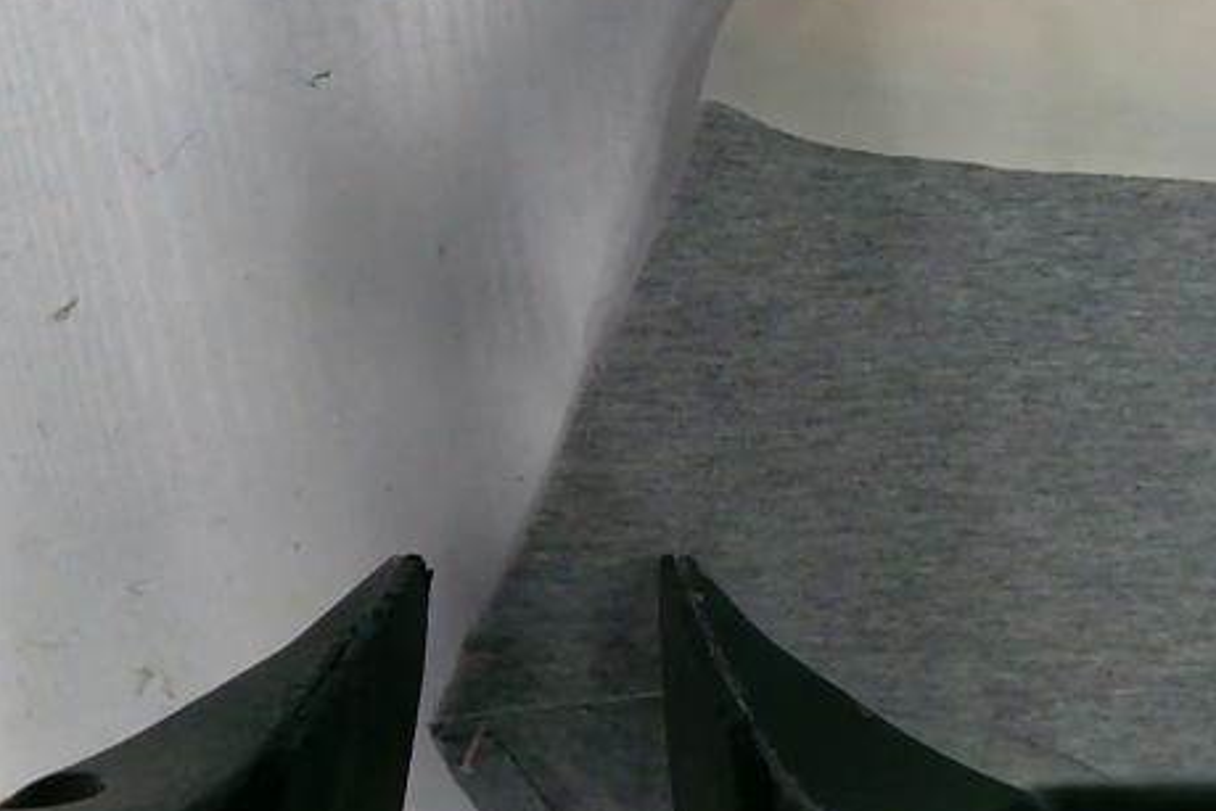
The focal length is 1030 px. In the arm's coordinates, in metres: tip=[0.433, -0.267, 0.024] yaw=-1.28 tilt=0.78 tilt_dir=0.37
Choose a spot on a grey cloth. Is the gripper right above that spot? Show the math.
Grey cloth: at (1053, 458)
Where the gripper would land: (552, 554)
Error right in the picture ≈ 0.074 m
Error up in the picture ≈ 0.016 m
Picture right, in the arm's axes = (cos(yaw), sin(yaw)) = (cos(-1.28), sin(-1.28)) = (0.287, -0.958)
Picture up, in the arm's axes = (-sin(yaw), cos(yaw)) = (0.958, 0.287)
Move = error right × picture right + error up × picture up = 0.074 × (0.287, -0.958) + 0.016 × (0.958, 0.287) = (0.037, -0.066) m
New position = tip + move = (0.433, -0.267) + (0.037, -0.066) = (0.470, -0.333) m
Distance to move = √(0.037² + (-0.066)²) = 0.076 m
Lined up (within 0.02 m)? 0.076 ≥ 0.02, so no
